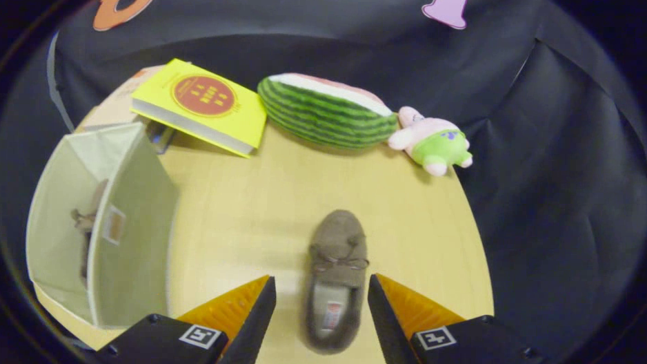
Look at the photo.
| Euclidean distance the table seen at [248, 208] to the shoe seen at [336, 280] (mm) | 200 |
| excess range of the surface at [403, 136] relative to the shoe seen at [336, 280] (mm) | 229 |
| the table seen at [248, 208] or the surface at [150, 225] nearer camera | surface at [150, 225] |
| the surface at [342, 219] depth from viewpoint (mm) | 308 |
